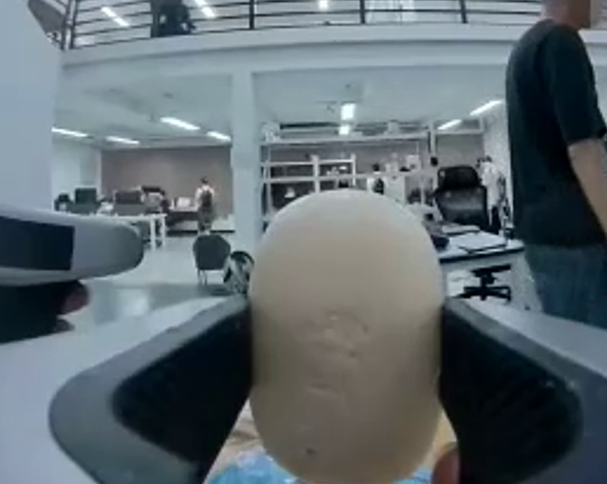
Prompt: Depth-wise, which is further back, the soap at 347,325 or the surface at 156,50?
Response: the surface at 156,50

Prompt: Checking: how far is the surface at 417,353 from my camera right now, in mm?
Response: about 98 mm

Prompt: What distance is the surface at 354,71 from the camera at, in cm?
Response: about 340.0 cm

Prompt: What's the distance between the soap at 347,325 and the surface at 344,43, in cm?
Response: about 368.7 cm

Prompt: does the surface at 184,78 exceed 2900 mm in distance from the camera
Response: yes

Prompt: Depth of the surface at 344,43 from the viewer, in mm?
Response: about 3169 mm

